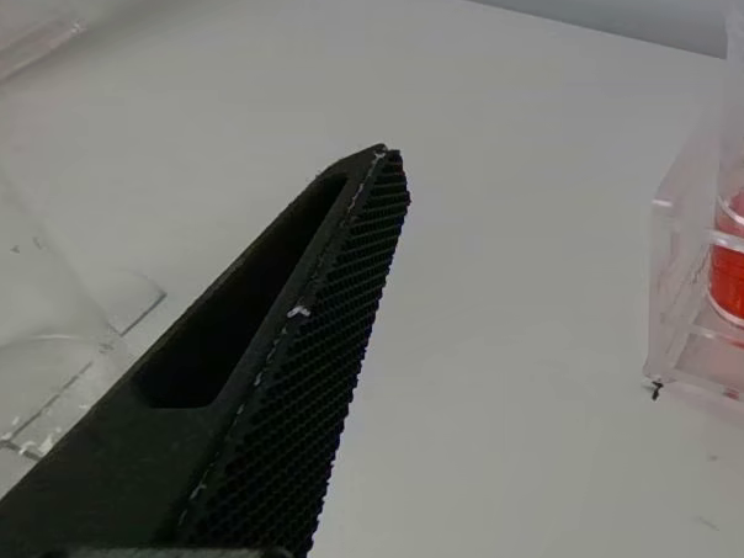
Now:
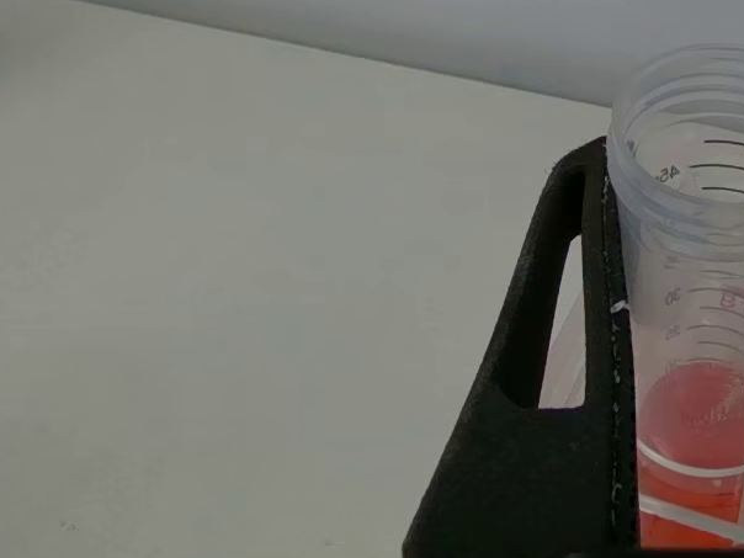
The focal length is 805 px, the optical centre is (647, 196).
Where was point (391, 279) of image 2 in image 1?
[526, 161]
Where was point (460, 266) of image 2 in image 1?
[578, 155]
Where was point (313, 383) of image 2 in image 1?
[477, 226]
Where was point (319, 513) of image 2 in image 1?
[490, 304]
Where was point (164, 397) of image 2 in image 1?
hidden
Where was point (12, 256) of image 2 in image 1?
[243, 135]
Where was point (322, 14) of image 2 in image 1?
out of view
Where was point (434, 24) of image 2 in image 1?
out of view
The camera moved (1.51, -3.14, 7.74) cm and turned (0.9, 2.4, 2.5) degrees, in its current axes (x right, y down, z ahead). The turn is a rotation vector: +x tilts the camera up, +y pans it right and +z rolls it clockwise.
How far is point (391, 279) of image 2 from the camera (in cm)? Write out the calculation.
In image 1: (526, 161)
Lens distortion: small
Without the rotation = (526, 161) rotated by (-0.9, -2.4, -2.5) degrees = (490, 180)
Parallax in x = 490 - 391 = 99 px
Pixels from centre = 490 - 647 = -157 px
Depth = (focal length * move right - pixels from centre * move ahead) / parallax = (805 * 1.51 - (-157) * 7.74) / 99 = (1215.55 - (-1215.18)) / 99 = 2430.73 / 99 = 24.6 cm
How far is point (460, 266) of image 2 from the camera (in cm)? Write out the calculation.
In image 1: (578, 155)
Lens distortion: small
Without the rotation = (578, 155) rotated by (-0.9, -2.4, -2.5) degrees = (542, 171)
Parallax in y = 171 - 266 = -95 px
Pixels from centre = 171 - 196 = -25 px
Depth = (focal length * move down - pixels from centre * move ahead) / parallax = (805 * (-3.14) - (-25) * 7.74) / (-95) = (-2527.7 - (-193.5)) / (-95) = -2334.2 / (-95) = 24.6 cm
